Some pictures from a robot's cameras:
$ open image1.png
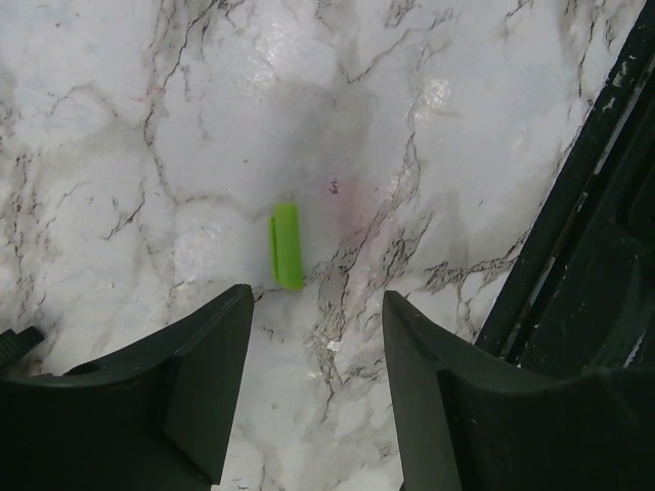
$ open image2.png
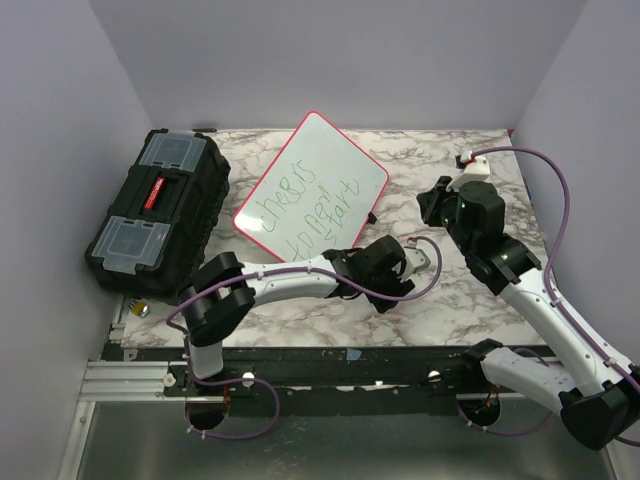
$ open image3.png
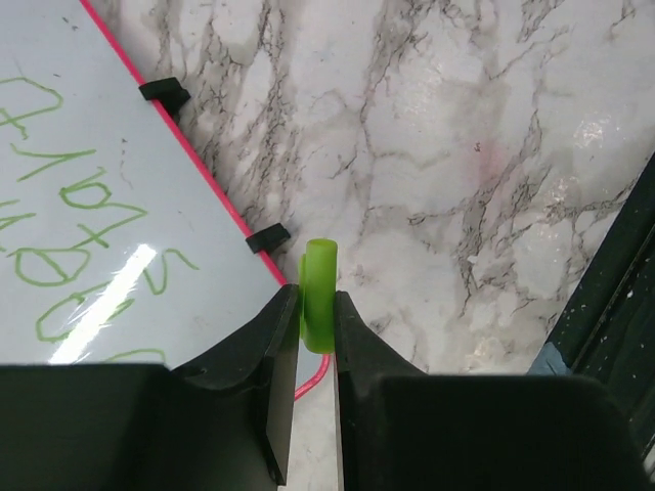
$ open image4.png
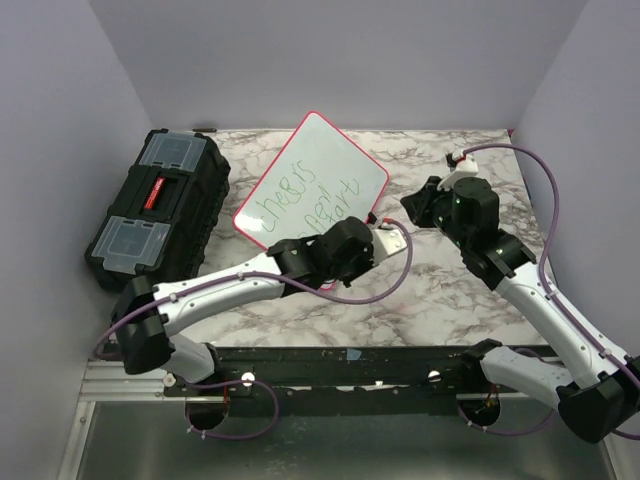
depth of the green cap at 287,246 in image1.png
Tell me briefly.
Depth: 20 cm.
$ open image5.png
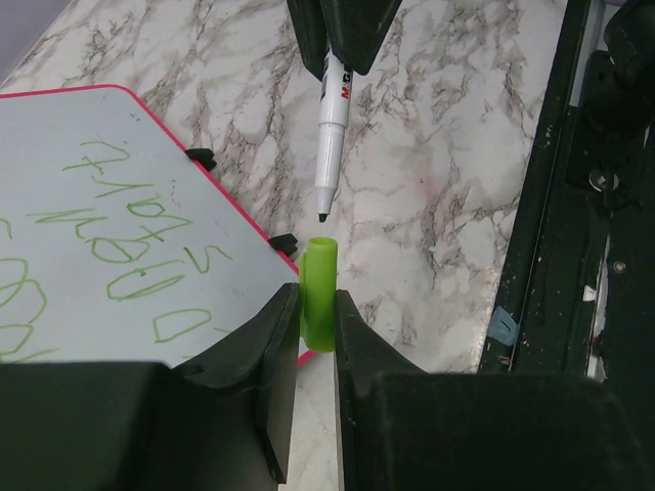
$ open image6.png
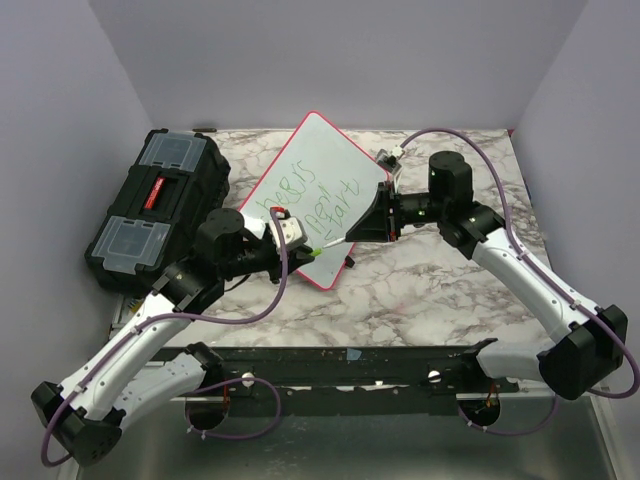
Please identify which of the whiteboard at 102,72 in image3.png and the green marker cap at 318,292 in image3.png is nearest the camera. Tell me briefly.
I'd say the green marker cap.
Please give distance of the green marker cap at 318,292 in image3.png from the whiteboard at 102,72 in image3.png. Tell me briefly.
Around 30 cm, point to point.
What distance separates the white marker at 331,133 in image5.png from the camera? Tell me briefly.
Approximately 13 cm.
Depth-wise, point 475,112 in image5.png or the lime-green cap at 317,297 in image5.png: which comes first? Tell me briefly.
the lime-green cap at 317,297 in image5.png
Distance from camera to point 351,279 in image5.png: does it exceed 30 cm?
yes
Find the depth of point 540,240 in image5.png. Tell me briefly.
Depth: 42 cm.
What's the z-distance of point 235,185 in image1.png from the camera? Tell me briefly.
The camera is 19 cm from point 235,185 in image1.png.
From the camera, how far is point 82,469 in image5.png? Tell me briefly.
Depth: 3 cm.
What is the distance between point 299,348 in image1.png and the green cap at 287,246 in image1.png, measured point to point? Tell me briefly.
Roughly 6 cm in a straight line.
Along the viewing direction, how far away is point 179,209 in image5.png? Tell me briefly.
Maybe 40 cm.
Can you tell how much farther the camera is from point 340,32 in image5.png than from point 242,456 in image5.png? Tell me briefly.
By about 6 cm.
